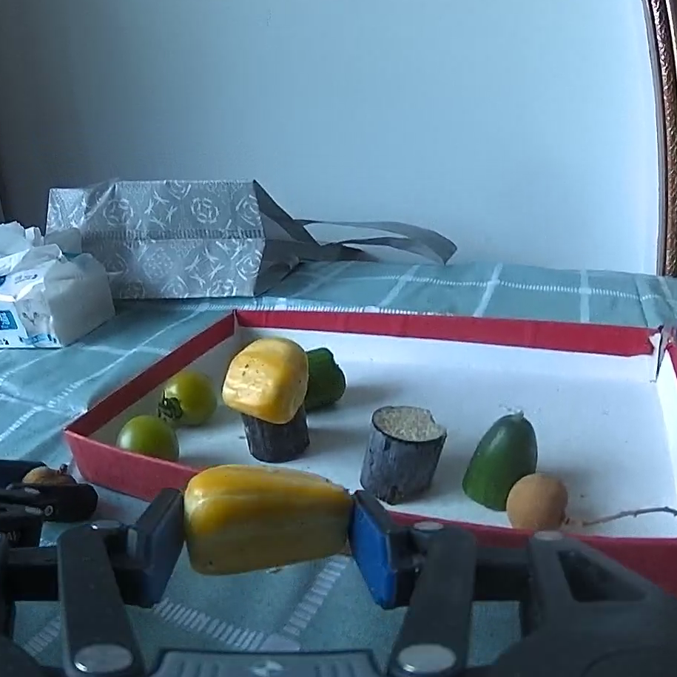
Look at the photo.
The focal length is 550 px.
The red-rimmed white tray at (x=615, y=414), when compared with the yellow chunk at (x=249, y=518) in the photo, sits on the right.
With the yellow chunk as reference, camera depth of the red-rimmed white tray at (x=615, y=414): farther.
